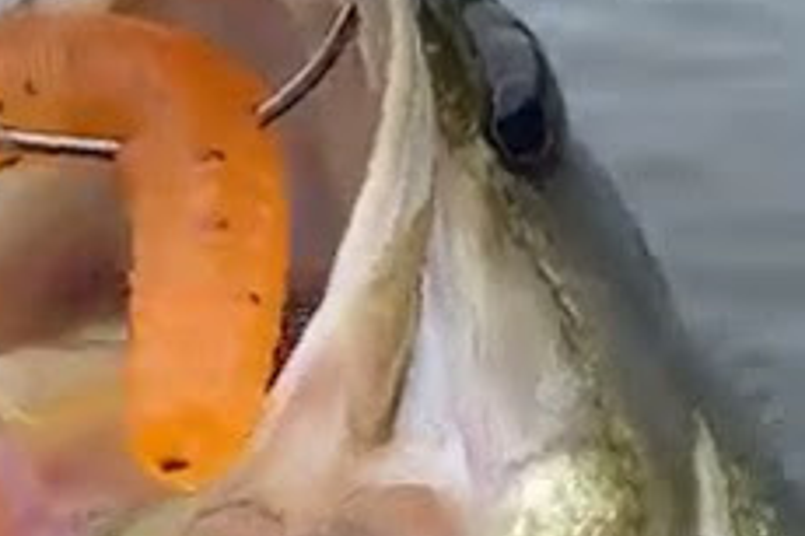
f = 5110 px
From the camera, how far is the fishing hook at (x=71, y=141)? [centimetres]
32.4 cm.
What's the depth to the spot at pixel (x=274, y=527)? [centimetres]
33.2 cm.
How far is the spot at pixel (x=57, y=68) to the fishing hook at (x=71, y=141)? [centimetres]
1.0 cm.
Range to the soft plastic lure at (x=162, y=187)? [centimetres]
32.6 cm.
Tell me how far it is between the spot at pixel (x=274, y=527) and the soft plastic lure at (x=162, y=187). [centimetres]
2.4 cm.
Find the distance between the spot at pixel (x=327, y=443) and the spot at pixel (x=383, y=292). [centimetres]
1.1 cm.
